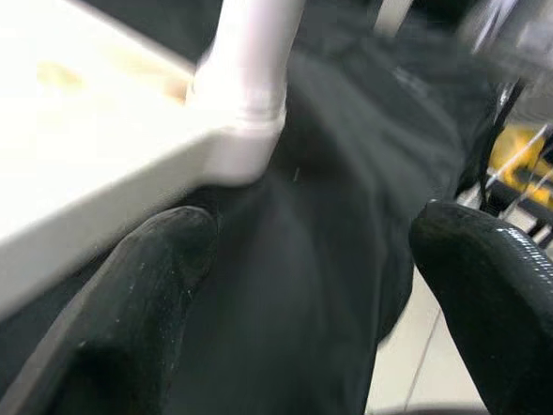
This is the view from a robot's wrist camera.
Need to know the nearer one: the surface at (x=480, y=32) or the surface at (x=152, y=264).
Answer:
The surface at (x=152, y=264).
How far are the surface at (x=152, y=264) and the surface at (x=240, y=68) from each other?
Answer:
About 12.5 cm.
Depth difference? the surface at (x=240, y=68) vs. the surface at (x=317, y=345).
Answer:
About 2.4 cm.
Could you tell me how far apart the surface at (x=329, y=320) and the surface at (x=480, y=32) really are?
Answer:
About 12.4 cm.
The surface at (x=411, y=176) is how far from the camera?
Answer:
About 25.8 cm.
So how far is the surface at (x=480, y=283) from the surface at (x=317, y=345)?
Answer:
About 8.7 cm.
